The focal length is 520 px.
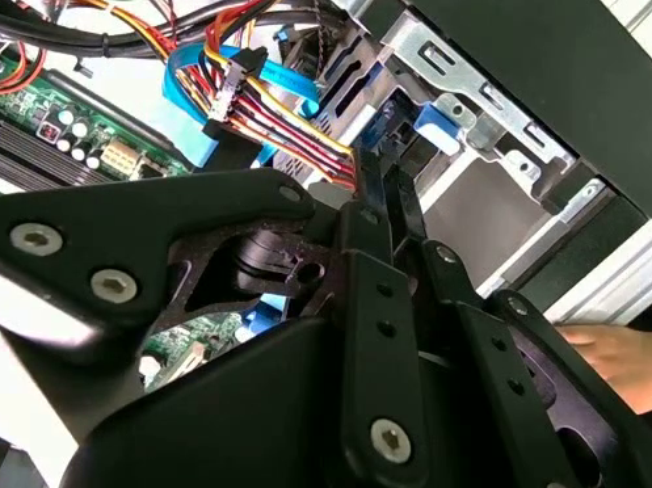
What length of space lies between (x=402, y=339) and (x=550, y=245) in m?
0.135

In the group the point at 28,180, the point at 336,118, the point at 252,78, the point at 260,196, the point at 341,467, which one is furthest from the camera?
the point at 28,180

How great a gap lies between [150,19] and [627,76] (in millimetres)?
237

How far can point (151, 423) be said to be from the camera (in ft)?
0.202

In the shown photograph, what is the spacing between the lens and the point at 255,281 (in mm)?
111

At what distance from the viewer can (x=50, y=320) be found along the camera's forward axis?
66mm

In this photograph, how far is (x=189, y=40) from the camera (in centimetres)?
24.5

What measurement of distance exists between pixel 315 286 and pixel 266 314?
4.00 inches

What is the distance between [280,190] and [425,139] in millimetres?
91

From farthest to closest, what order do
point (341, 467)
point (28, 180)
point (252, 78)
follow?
point (28, 180) → point (252, 78) → point (341, 467)

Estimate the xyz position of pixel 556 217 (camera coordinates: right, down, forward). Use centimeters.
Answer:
(8.7, -1.0, 19.1)

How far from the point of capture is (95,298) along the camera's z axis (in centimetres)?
6.7

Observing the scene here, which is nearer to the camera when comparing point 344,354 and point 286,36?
point 344,354

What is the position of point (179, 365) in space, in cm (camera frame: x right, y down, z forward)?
(-11.3, 9.3, 40.7)

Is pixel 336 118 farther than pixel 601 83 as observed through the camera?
Yes

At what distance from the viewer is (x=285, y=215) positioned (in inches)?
4.16

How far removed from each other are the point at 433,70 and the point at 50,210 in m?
0.119

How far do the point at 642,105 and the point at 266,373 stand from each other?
15.6cm

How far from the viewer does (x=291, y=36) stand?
286mm

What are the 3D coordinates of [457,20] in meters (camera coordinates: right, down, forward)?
(0.038, -0.064, 0.145)

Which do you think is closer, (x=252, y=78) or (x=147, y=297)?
(x=147, y=297)

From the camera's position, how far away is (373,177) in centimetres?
14.1

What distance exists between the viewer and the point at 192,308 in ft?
0.335
